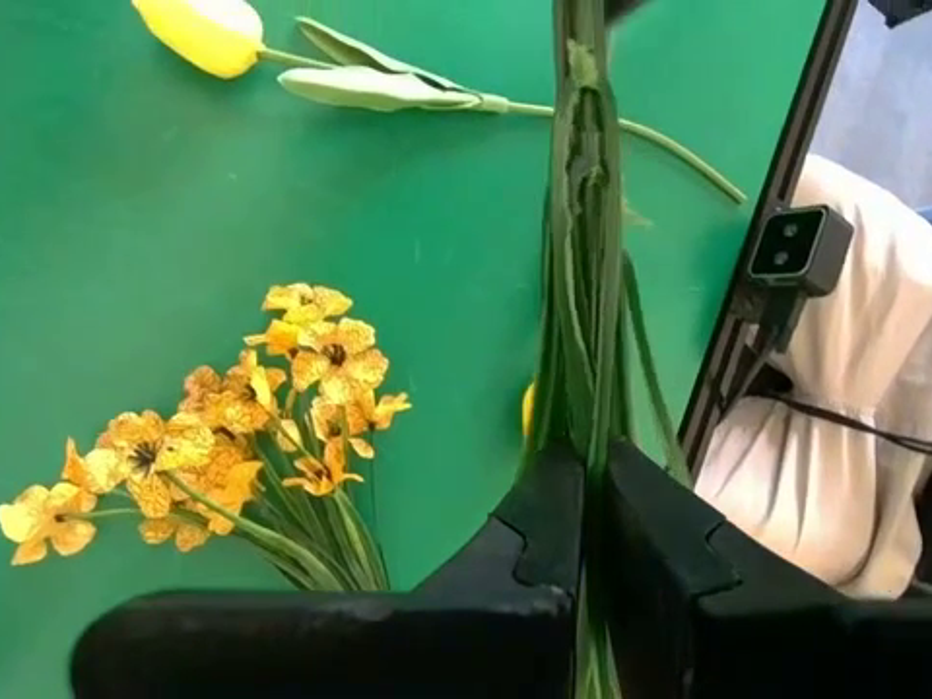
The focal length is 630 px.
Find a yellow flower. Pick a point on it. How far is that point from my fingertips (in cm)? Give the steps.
Where the fingertips would meet: pixel (567, 467), depth ≈ 11.0 cm
Yellow flower: pixel (39, 517), depth ≈ 23.6 cm
Forward = object depth - fingertip depth = 23.6 - 11.0 = 12.6 cm
Right of the fingertips ≈ -18.8 cm
Down from the fingertips ≈ 4.1 cm
Straight-line distance = sqrt(forward^2 + right^2 + down^2) = sqrt(12.6^2 + (-18.8)^2 + 4.1^2) = 23.0 cm
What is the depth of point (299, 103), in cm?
29.4
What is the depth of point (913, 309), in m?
0.705
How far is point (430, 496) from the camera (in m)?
0.327
